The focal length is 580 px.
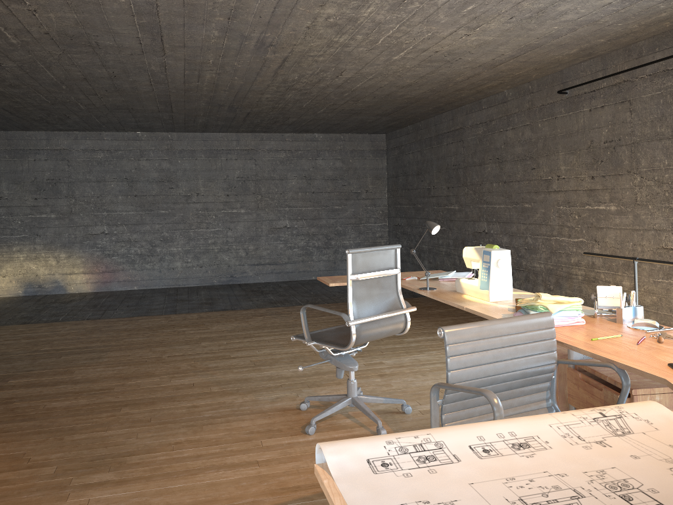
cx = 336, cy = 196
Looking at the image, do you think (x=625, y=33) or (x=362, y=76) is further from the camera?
(x=362, y=76)

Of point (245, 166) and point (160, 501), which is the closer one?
point (160, 501)

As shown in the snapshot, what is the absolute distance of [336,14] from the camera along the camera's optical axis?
3.85 m

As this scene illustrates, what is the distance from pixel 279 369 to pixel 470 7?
9.65 feet

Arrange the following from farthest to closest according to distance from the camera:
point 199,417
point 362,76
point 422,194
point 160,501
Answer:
point 422,194, point 362,76, point 199,417, point 160,501

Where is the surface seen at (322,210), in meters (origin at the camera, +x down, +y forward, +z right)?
(0.26, 10.37, -0.25)

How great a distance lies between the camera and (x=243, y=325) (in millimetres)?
6122

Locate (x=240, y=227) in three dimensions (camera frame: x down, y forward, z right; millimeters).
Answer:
(547, 9998, -1648)

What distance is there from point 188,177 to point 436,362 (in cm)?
641

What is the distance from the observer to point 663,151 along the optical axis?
14.8ft

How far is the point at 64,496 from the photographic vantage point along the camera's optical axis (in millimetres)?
2556

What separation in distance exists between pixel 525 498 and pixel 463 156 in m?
6.92

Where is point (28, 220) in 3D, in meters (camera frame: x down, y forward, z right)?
(0.39, 9.16, -4.86)

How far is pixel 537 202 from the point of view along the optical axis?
612 cm

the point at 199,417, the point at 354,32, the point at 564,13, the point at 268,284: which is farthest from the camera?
the point at 268,284

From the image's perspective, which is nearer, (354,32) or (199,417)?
(199,417)

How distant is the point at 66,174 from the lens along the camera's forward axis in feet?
30.6

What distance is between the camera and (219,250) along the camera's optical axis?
390 inches

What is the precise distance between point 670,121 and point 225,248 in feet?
23.7

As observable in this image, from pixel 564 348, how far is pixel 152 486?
1978mm

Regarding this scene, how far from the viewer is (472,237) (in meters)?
7.51

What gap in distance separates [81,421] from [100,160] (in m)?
6.72

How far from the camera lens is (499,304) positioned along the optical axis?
2.92 m
